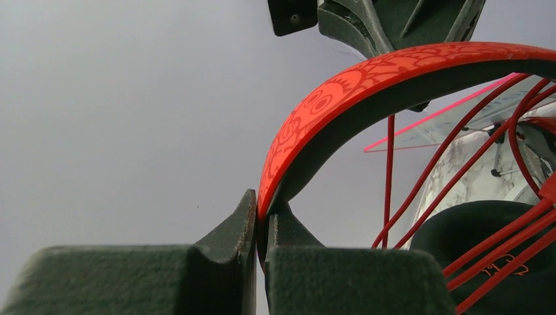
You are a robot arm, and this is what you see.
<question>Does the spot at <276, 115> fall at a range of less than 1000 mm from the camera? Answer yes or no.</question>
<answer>Yes.</answer>
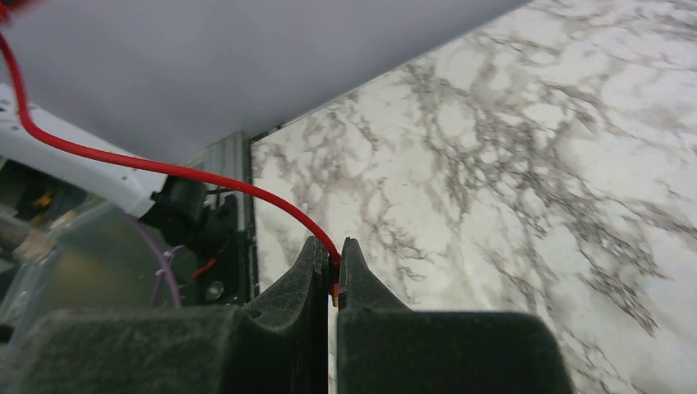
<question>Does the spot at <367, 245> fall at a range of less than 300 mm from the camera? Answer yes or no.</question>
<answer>No.</answer>
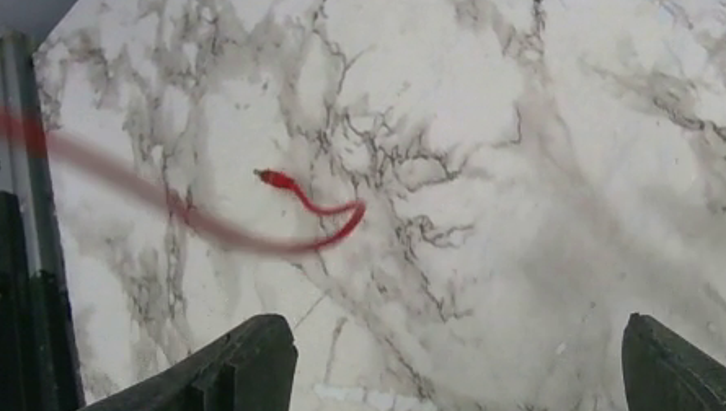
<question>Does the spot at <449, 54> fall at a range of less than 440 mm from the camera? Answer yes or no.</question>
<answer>Yes.</answer>
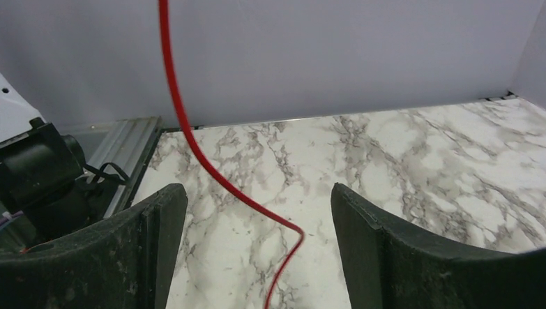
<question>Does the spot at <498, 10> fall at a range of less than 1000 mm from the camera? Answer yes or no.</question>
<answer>Yes.</answer>
